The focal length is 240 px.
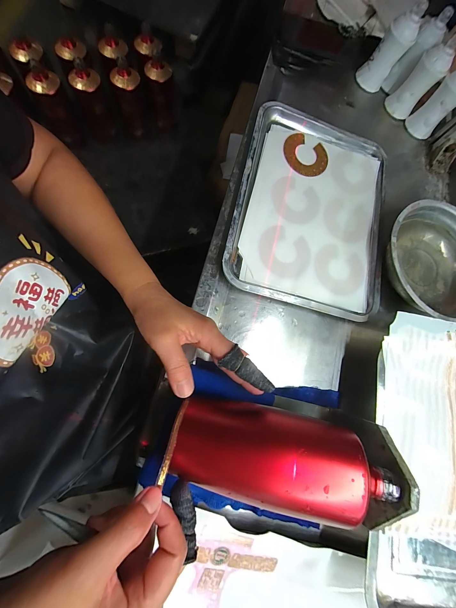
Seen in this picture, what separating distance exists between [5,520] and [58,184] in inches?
14.23

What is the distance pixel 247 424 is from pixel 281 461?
0.138 ft

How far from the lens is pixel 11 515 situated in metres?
0.253

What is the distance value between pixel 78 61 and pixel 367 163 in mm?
749

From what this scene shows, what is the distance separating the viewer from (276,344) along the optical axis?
348 mm

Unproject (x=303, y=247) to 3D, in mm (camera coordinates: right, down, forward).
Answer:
(124, -91, 384)

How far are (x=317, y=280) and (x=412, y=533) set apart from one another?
33.5 centimetres

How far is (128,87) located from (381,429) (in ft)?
3.035

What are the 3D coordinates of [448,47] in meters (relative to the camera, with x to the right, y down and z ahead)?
(0.389, -0.452, 0.417)

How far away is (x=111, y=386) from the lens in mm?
296

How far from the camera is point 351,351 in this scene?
1.364 ft

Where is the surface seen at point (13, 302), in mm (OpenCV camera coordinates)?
(-158, -1, 174)

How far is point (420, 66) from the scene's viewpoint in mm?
441

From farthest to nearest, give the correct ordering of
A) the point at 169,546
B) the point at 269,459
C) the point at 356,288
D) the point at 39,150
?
the point at 356,288 → the point at 39,150 → the point at 269,459 → the point at 169,546

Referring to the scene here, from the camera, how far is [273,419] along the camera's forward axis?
0.228m

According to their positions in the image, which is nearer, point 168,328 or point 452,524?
point 168,328

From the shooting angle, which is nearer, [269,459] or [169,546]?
[169,546]

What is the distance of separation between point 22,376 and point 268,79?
61.4cm

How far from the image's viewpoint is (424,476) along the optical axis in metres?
0.292

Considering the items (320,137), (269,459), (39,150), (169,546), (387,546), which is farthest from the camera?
(320,137)

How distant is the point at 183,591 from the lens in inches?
10.04

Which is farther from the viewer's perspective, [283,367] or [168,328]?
[283,367]

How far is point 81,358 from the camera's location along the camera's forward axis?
0.272m
